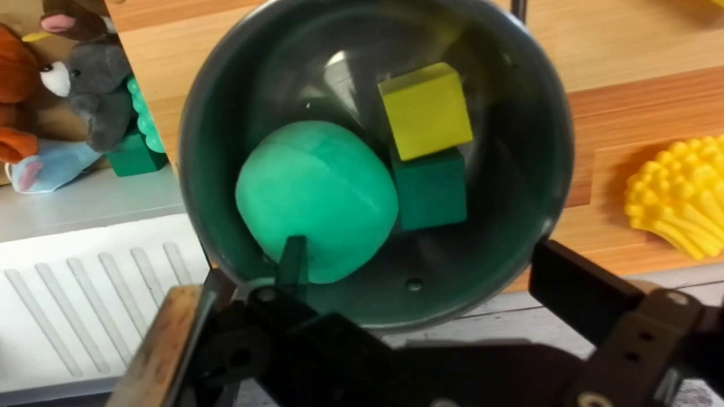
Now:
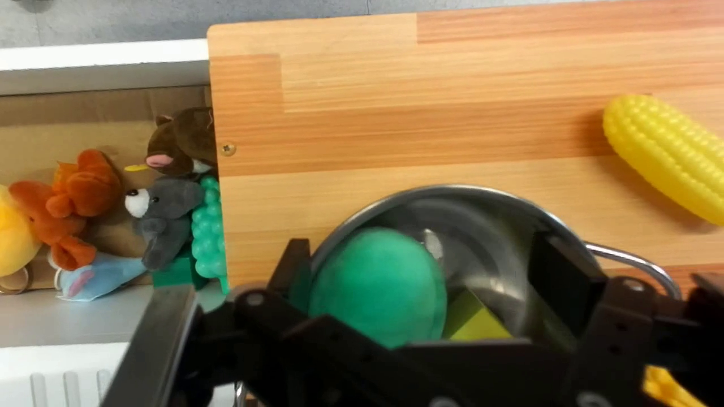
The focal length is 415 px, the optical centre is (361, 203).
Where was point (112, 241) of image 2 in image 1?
[58, 126]
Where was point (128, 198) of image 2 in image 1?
[43, 75]
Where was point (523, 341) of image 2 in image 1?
on the gripper
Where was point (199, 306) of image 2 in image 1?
on the gripper
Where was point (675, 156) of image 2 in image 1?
out of view
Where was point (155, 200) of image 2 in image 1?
[76, 73]
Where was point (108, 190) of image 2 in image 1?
[21, 68]
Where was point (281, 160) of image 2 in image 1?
[186, 0]
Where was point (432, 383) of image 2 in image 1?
on the gripper
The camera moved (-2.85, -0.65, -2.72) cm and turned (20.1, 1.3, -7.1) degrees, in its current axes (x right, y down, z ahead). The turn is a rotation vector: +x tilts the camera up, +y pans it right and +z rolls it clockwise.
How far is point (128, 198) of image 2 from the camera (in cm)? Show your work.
Match in image 1: (43, 75)
Lens distortion: small
Without the rotation = (43, 75) rotated by (-20.1, -1.3, 7.1) degrees = (56, 186)
Shift in x = 56 - 128 = -72 px
Pixels from centre = 56 - 361 = -305 px
Depth = (focal length * move right - pixels from centre * move ahead) / shift = (415 * (-2.85) - (-305) * (-2.72)) / (-72) = (-1182.75 - 829.6) / (-72) = -2012.35 / (-72) = 27.9 cm
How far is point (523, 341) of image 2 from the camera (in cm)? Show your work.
Match in image 1: it moves with the camera, so can't triangulate
Estimated depth ~ 9.8 cm
